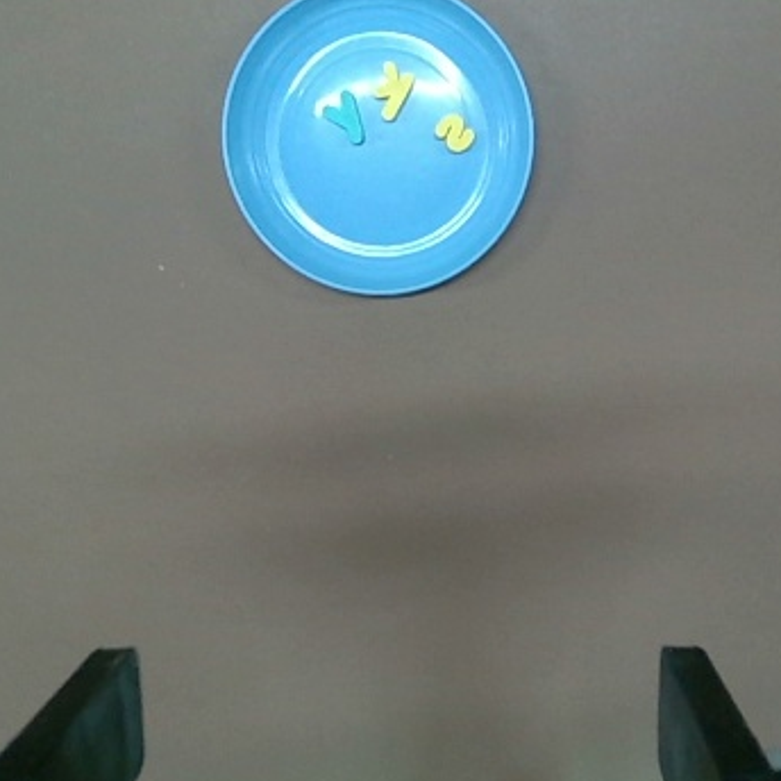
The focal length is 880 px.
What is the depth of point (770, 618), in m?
0.636
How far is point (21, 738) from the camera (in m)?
0.118
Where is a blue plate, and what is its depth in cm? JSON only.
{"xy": [378, 107], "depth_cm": 57.0}
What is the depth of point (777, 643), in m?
0.639
